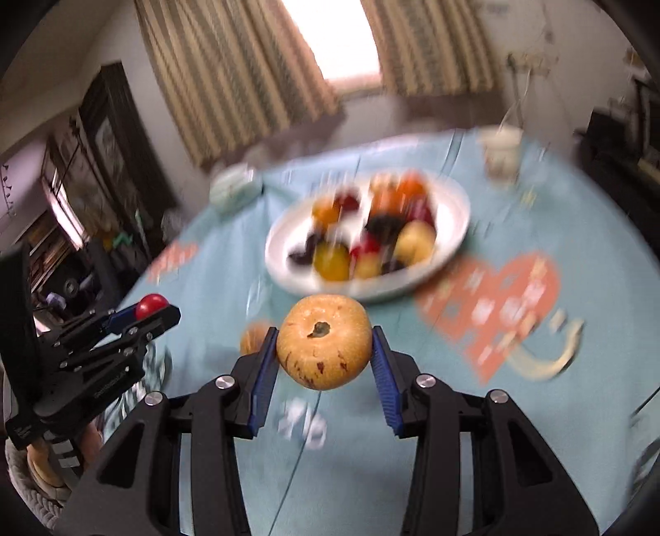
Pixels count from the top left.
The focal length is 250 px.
If the image were rotated a full 360 degrees, which side would the paper cup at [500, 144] be on, left or right? Answer in JSON.
Answer: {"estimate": "right"}
After rotating the photo 90 degrees clockwise, is the large tan fruit at [324, 339] lower or higher than the paper cup? Answer in JSON.
Answer: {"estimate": "higher"}
If the white plate at [450, 200] is the target, which direction of camera turn would correct the aim, right or left? Answer in JSON.
Answer: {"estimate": "right"}
Scanning sideways across the image, starting from which edge, right or left, would the white plate at [450, 200] turn up sooner? Answer in JSON.
Answer: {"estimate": "right"}
